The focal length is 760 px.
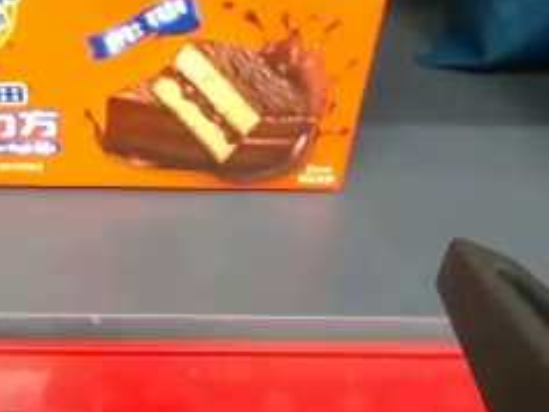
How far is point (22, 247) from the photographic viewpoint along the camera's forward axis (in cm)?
27.8

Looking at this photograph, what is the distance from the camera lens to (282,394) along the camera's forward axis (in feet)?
0.86

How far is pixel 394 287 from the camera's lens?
289 mm

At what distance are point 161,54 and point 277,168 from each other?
0.07 m

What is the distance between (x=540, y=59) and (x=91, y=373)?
317 mm

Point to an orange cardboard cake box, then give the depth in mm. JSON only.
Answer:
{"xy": [126, 38], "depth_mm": 290}

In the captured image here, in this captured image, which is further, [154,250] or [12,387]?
[154,250]

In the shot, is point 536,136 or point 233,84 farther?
point 536,136

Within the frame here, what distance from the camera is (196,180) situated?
325mm

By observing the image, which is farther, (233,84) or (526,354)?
(233,84)

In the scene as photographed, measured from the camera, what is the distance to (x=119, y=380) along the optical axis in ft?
0.82

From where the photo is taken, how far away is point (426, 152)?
1.250ft

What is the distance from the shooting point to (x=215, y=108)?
310mm

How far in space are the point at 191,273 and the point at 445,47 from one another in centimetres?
25.1

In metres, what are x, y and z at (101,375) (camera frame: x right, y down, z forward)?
(-0.058, 0.057, 0.248)

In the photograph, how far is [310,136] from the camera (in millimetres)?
323

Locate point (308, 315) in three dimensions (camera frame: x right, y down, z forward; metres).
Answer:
(0.010, 0.038, 0.268)

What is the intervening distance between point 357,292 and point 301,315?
2.7cm
